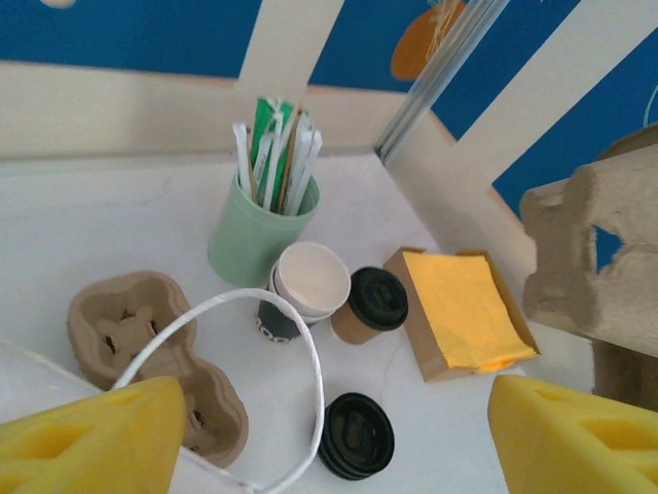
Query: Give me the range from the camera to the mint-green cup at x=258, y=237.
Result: 47.2 cm
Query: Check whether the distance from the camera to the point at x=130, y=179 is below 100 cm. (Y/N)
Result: Y
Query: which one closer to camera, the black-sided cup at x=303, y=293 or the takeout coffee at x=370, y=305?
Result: the black-sided cup
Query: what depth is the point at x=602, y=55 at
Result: 59.1 cm
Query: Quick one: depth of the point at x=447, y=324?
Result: 62.3 cm
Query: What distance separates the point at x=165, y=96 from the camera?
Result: 56.7 cm
